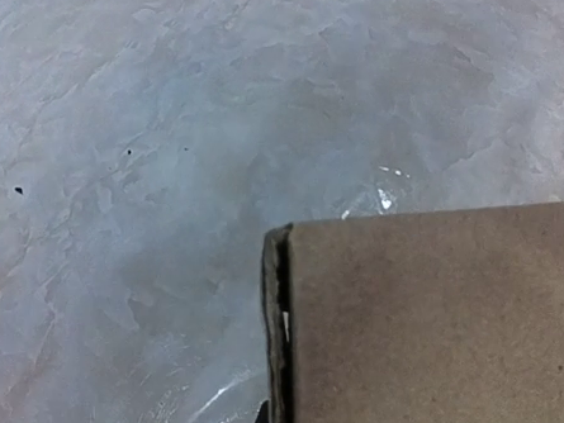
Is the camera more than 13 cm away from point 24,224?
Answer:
yes
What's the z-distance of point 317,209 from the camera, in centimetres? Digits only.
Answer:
20.0
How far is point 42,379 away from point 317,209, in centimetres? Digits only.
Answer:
14.5
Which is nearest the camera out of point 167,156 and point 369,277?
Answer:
point 369,277
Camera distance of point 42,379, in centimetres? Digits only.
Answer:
16.7
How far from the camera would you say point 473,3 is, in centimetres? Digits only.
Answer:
26.8
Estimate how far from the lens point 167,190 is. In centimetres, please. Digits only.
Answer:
20.8
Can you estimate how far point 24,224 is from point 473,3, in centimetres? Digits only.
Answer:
31.2
